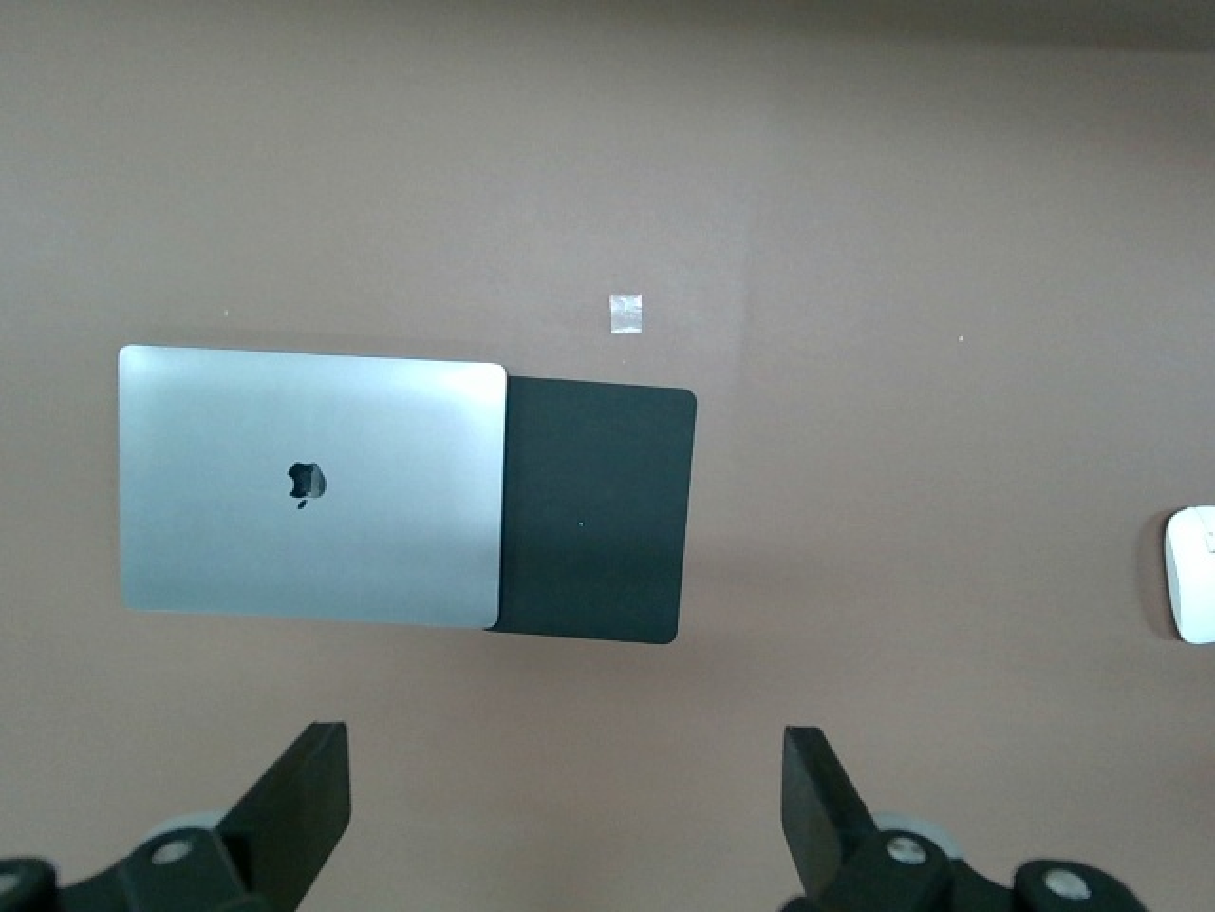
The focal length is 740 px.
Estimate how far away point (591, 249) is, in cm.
56.9
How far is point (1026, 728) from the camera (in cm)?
60.7
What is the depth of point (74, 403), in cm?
58.1
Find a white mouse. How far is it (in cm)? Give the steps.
Location: (1187, 531)
Edge pixels: (1189, 508), (1189, 641)
Size in pixels = 641 − 508 = 133 px
Physical size ≈ 10.8 cm
Distance from the camera = focal length × physical size ÷ size in pixels = 740 × 10.8 ÷ 133 = 60.1 cm
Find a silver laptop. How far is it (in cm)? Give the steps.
Location: (300, 485)
Edge pixels: (120, 477), (501, 496)
Size in pixels = √((501 − 120)² + (496 − 477)²) = 381 px
Physical size ≈ 30.4 cm
Distance from the camera = focal length × physical size ÷ size in pixels = 740 × 30.4 ÷ 381 = 59.0 cm
